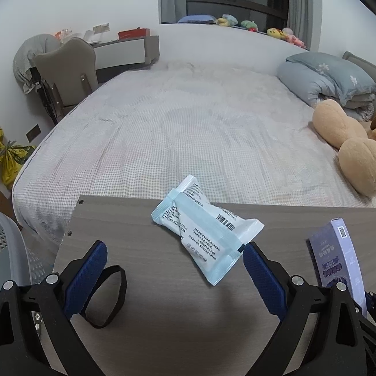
Measured from the camera, the bed seen at x=175, y=130 is 49.1 cm away.
The chair seen at x=68, y=75 is at a depth of 75.2 cm.
distance from the bed seen at x=175, y=130 to the light blue plastic packet seen at x=204, y=231 is roughly 39.3 cm
distance from the spot at pixel x=301, y=278 to the chair seen at x=68, y=75 is roughly 128.6 cm
